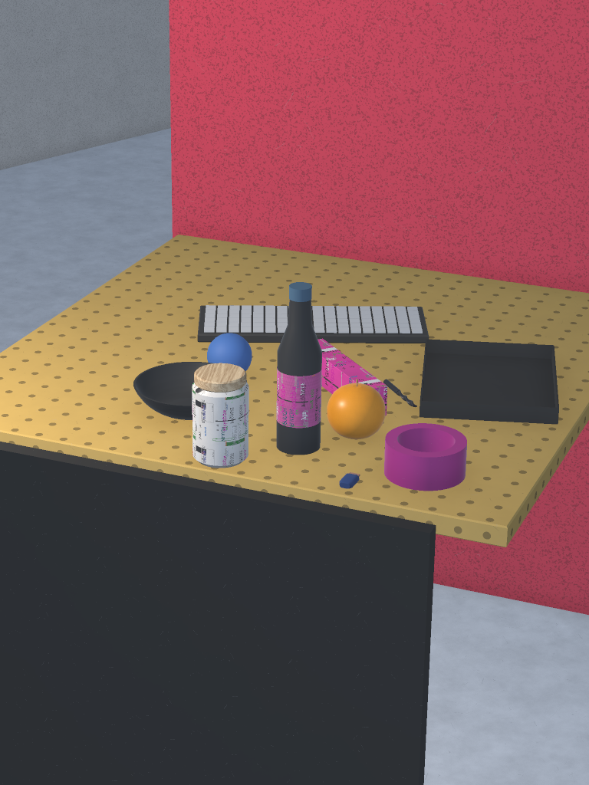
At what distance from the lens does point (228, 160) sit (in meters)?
3.258

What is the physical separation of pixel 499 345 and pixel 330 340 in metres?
0.262

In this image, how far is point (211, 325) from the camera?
2.885 m

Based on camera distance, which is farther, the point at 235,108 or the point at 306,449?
the point at 235,108

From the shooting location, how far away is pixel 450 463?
238.9 cm

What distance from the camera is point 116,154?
19.768 feet

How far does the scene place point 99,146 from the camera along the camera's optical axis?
240.78 inches

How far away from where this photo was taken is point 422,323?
2914mm

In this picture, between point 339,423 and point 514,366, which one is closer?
point 339,423

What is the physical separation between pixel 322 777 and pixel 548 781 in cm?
84.0

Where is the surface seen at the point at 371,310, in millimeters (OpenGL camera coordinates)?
(123, 131, -2962)

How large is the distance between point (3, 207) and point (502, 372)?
3014 millimetres

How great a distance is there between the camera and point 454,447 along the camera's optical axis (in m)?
2.405

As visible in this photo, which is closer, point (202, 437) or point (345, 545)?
point (345, 545)

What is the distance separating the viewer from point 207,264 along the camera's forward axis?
3203mm

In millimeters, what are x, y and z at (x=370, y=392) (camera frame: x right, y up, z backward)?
(103, 1, -2514)

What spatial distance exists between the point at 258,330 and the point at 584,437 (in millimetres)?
666
